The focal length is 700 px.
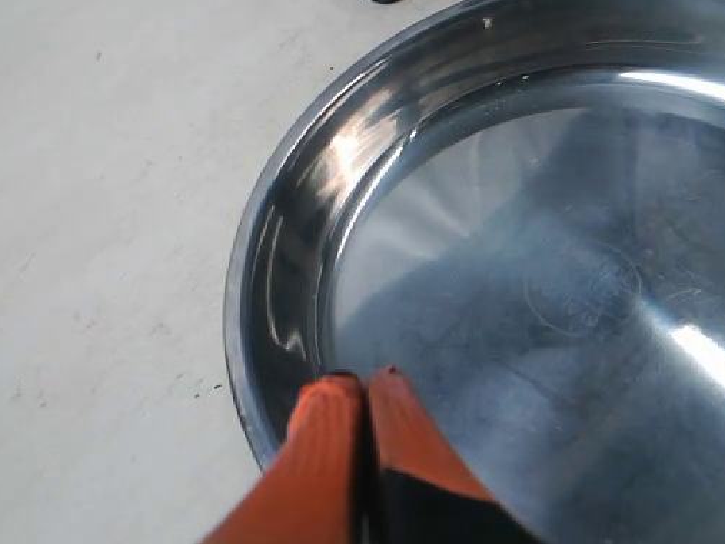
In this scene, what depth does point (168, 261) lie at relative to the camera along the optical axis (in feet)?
1.020

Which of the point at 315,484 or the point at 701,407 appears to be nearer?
the point at 315,484

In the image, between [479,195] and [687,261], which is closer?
[687,261]

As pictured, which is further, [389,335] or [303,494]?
[389,335]

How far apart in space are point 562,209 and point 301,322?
107 mm

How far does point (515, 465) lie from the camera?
227 millimetres

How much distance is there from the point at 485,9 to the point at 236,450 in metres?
0.192

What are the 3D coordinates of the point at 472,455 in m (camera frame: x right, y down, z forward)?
(0.036, 0.059, 0.232)

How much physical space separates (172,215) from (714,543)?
24.3 cm

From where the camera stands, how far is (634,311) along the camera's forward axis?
239 millimetres

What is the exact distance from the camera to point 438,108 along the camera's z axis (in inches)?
11.48

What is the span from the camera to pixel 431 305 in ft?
0.856

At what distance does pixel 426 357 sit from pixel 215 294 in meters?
0.097

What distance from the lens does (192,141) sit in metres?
0.344

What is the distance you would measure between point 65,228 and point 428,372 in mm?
198

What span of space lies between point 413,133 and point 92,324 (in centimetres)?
16.0

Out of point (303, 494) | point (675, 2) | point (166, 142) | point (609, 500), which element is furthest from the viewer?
point (166, 142)

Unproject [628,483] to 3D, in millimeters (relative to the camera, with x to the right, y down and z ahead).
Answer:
(79, 63, 216)

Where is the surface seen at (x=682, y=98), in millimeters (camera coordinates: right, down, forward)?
(122, -66, 269)

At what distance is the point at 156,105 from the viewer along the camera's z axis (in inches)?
14.37

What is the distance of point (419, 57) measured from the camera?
27.8cm

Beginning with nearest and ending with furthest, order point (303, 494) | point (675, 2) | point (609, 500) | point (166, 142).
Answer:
point (303, 494) → point (609, 500) → point (675, 2) → point (166, 142)

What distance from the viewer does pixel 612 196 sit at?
0.262 metres
